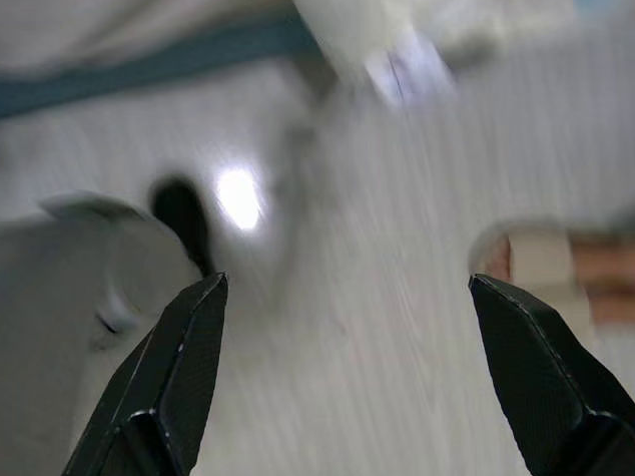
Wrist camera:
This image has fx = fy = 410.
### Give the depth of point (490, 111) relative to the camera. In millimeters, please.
Point (490, 111) sits about 619 mm away.

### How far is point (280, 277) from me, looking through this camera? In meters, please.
Around 0.621 m.

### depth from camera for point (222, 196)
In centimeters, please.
The depth is 58.6 cm.

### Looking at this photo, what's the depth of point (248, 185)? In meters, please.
Point (248, 185) sits about 0.589 m away.

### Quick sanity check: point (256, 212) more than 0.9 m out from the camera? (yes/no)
no

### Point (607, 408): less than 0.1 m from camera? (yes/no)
yes

